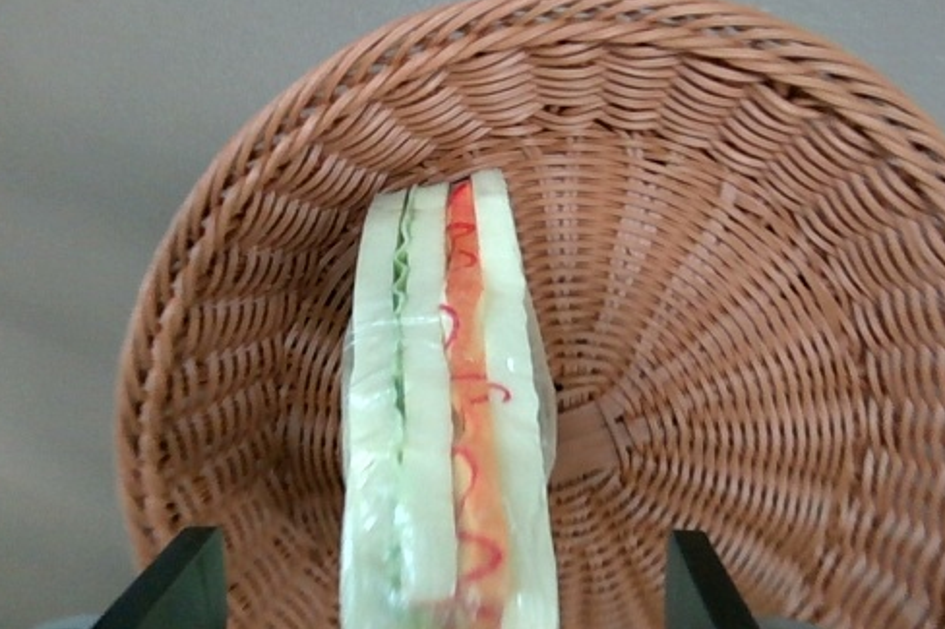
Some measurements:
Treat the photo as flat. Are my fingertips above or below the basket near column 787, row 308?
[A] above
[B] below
B
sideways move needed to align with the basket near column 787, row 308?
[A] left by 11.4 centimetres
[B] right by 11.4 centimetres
B
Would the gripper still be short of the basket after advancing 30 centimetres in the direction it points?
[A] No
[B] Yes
A
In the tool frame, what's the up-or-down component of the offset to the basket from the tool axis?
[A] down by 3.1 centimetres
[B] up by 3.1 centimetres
B
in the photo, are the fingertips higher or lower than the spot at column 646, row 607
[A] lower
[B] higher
B
